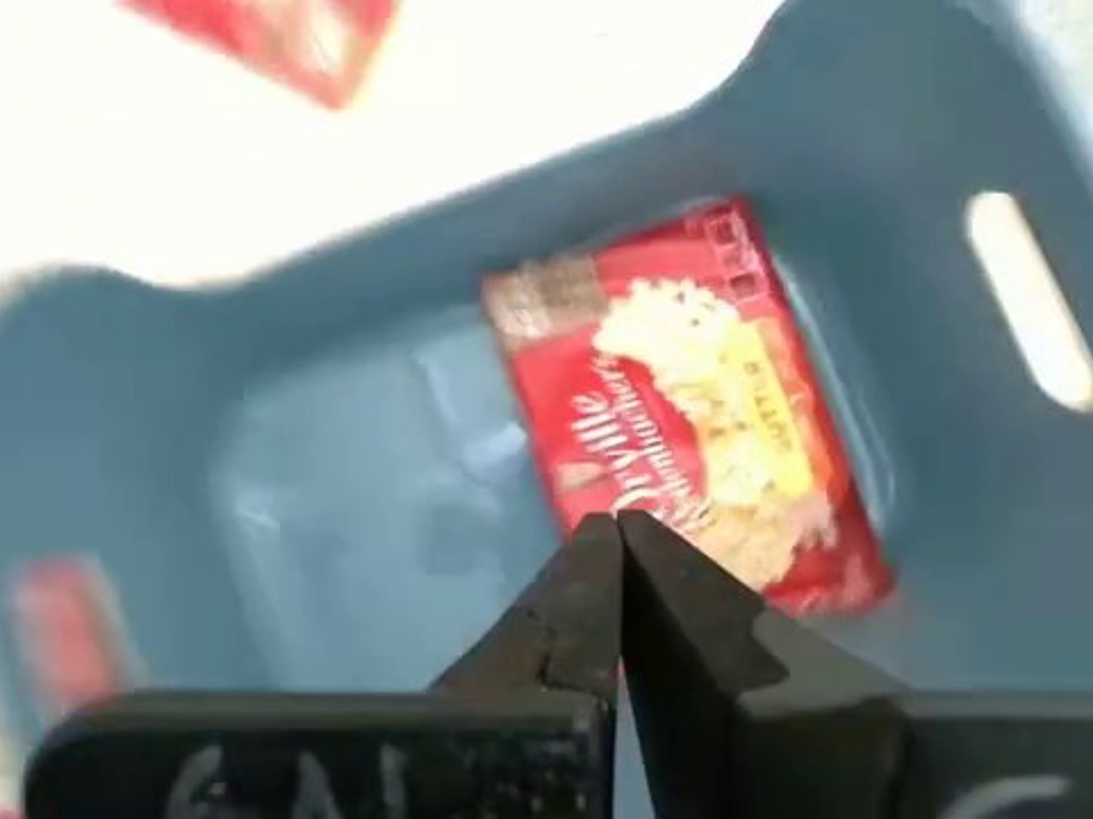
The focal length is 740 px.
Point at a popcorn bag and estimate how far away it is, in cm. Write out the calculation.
Position in the image: (650, 333)
Edges: (549, 490), (816, 390)
Apparent span = √((816 - 549)² + (490 - 390)²) = 285 px
Actual span ≈ 10.0 cm
Distance from the camera = focal length · actual span / apparent span = 740 · 10.0 / 285 = 26.0 cm
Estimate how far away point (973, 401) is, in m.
0.23
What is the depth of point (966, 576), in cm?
23.1
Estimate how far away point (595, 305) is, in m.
0.26
